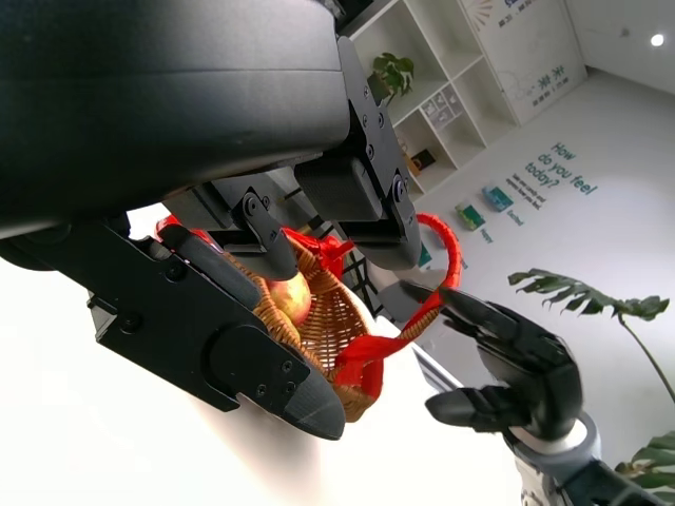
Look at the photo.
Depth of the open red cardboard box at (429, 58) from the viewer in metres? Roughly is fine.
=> no open red cardboard box in this image
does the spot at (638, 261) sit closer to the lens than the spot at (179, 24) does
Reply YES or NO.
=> NO
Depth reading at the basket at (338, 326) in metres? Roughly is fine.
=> approx. 0.5 metres
